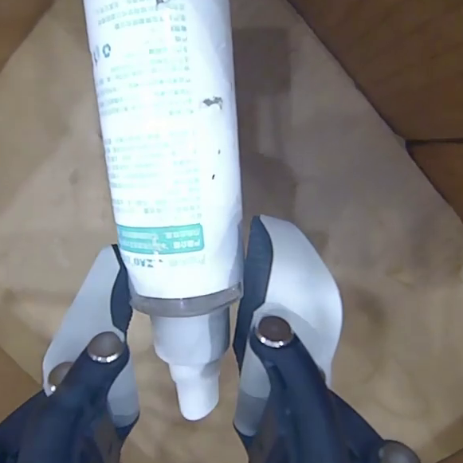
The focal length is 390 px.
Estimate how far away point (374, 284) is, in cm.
17.8
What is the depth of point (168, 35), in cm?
8.5
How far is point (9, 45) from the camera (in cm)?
16.8
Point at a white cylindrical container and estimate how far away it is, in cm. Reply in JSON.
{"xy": [158, 10], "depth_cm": 8.4}
